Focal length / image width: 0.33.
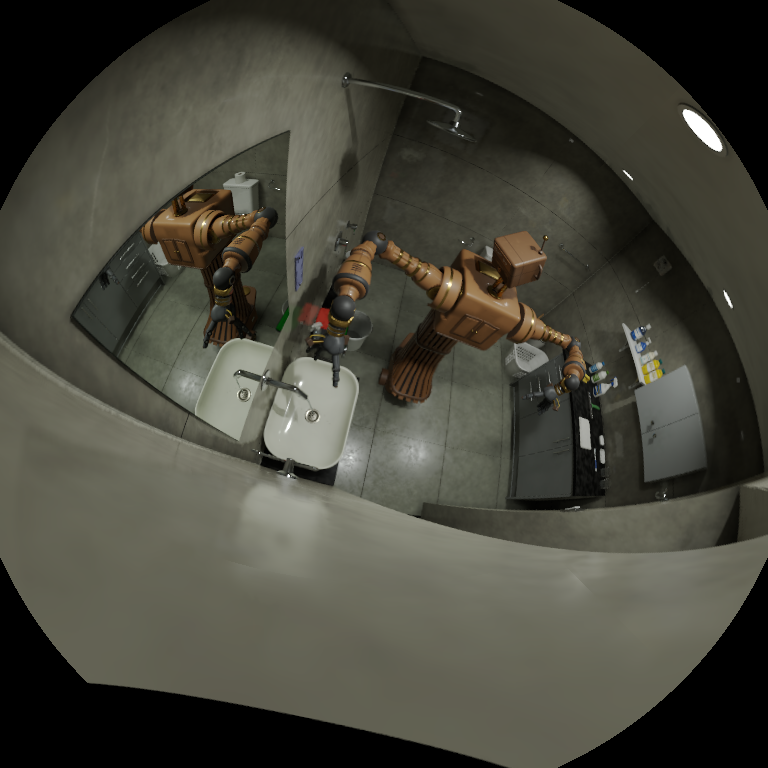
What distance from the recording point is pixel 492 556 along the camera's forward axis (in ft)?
0.197

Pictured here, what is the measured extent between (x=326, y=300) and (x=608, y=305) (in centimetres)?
269.9

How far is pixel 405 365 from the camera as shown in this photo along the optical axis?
1.854 metres

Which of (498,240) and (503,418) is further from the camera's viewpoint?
(503,418)

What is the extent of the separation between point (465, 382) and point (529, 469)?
1.057 meters

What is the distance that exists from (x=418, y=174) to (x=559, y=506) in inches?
131.40

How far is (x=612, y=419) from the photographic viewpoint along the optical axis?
5.172ft

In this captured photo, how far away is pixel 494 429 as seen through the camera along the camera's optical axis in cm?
234.2

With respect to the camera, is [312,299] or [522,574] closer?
[522,574]

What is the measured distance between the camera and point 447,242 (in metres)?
2.303

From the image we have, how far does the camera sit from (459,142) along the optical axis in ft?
4.312

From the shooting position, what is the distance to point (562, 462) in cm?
159.1

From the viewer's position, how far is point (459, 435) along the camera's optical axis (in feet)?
7.268

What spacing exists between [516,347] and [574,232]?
1.476 meters

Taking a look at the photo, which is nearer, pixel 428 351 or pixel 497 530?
pixel 497 530

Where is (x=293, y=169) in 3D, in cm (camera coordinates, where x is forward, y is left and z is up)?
(42.3, 21.4, 50.8)

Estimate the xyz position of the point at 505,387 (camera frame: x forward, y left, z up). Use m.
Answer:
(2.577, -1.337, -0.039)

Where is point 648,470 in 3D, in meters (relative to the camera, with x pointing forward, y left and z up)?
(0.972, -1.798, -0.588)

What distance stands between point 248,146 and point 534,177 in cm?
234.2

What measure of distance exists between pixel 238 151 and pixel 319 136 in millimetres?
369

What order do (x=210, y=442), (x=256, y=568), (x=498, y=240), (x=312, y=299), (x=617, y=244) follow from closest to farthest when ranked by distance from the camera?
(x=256, y=568)
(x=210, y=442)
(x=498, y=240)
(x=312, y=299)
(x=617, y=244)

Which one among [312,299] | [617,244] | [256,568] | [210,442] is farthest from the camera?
[617,244]

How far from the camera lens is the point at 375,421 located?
81.11 inches
